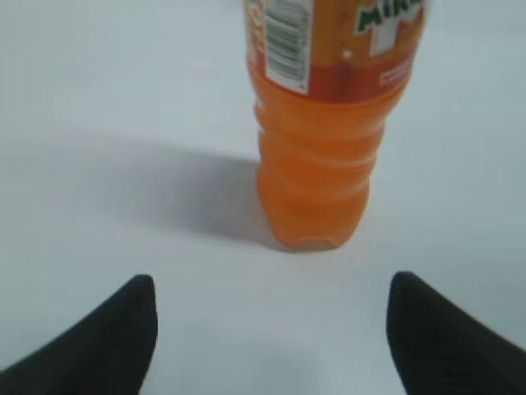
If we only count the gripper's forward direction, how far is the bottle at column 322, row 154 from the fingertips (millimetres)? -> It's 59mm.
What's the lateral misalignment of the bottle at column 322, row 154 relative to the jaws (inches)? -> Should be 0.8in right.
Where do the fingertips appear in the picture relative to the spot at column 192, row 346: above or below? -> The fingertips appear above the spot at column 192, row 346 in the picture.
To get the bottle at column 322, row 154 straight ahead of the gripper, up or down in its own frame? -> Move up.
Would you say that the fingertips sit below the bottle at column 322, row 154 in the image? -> Yes.
